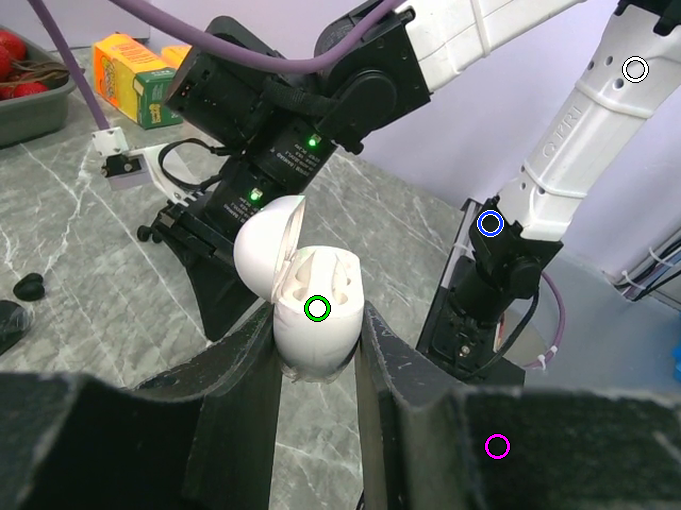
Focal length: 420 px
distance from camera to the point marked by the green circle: 10.3 cm
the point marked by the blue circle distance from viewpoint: 43.4 cm
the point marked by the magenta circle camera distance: 3.1 cm
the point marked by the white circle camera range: 30.1 cm
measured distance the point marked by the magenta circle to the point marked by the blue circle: 43.1 cm
